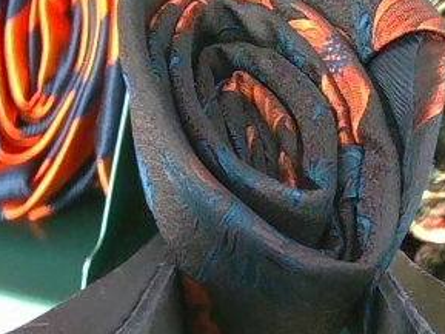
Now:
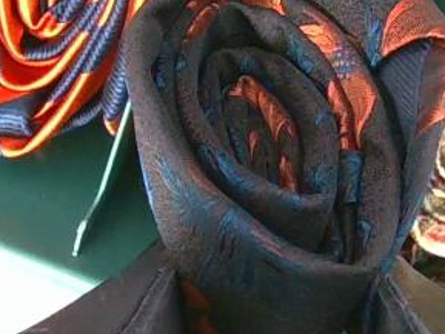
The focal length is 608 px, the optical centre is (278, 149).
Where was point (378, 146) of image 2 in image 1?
moved
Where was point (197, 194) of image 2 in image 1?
moved
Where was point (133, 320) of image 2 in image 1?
on the gripper
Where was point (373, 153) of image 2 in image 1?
moved
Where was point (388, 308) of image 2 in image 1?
on the gripper
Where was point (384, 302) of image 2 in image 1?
on the gripper
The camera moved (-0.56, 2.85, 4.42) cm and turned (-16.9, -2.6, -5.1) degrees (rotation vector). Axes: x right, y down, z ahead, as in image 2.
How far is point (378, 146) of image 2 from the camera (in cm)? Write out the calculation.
Match in image 1: it moved, so can't triangulate
Depth ≈ 10.5 cm
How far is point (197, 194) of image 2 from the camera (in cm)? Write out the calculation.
Match in image 1: it moved, so can't triangulate
Depth ≈ 9.5 cm
